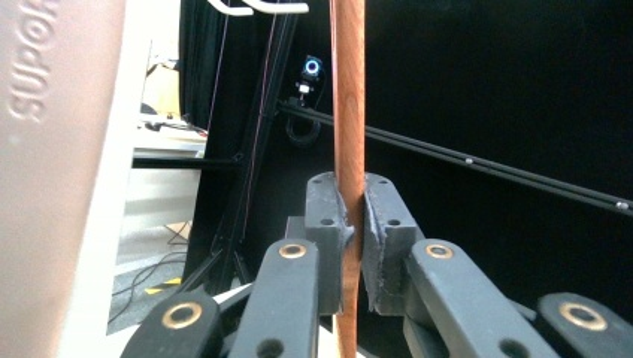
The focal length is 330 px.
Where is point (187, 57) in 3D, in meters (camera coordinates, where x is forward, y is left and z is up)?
(1.869, 0.754, 0.707)

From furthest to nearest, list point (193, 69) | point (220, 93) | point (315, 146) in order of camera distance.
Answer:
point (193, 69) > point (315, 146) > point (220, 93)

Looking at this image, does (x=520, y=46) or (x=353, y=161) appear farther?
(x=520, y=46)

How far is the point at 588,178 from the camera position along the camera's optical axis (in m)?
0.908

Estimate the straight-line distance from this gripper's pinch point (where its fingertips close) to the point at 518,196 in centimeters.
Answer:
107.9

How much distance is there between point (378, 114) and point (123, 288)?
138.1cm

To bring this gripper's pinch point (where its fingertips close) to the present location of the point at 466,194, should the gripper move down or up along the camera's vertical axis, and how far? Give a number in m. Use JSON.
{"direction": "down", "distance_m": 0.045}

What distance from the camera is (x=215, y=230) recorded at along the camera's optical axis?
1.480 metres

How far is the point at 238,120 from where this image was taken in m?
1.353

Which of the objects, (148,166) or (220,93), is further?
(220,93)

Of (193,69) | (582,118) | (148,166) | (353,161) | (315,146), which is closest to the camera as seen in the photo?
(353,161)

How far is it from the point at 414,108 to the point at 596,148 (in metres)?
0.535

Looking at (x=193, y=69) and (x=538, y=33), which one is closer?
(x=538, y=33)

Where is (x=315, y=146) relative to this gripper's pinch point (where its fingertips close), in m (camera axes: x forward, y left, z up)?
(1.318, 0.017, 0.150)

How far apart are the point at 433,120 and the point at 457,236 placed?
41.1 centimetres

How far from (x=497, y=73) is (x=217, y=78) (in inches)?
38.23

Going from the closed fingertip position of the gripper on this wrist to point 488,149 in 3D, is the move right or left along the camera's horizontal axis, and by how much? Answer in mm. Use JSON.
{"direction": "right", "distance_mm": 542}

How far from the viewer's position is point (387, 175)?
48.72 inches

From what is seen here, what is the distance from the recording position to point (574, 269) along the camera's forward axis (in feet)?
3.070

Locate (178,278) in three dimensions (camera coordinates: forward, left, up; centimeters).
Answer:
(166.9, 71.9, -51.3)

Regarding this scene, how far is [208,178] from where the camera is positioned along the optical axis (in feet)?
4.403

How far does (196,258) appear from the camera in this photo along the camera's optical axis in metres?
1.462

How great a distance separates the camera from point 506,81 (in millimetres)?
1004

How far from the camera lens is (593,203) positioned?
0.886 metres

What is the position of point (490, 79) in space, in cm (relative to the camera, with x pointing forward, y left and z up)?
(102.9, -55.3, 31.8)

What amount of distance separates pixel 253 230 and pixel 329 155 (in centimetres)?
54.5

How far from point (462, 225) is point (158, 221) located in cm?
144.8
